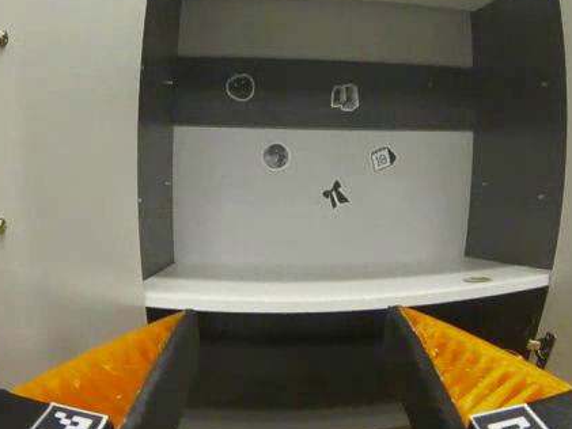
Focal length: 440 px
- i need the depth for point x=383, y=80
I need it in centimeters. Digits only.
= 61.3
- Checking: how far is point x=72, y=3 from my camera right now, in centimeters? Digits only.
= 21.2
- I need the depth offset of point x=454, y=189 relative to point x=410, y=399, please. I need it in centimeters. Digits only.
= 54.8
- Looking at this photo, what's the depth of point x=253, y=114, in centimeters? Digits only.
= 62.0
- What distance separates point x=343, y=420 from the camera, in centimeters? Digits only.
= 50.0
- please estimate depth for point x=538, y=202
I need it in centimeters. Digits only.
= 48.4
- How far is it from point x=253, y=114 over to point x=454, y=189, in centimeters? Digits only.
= 34.8
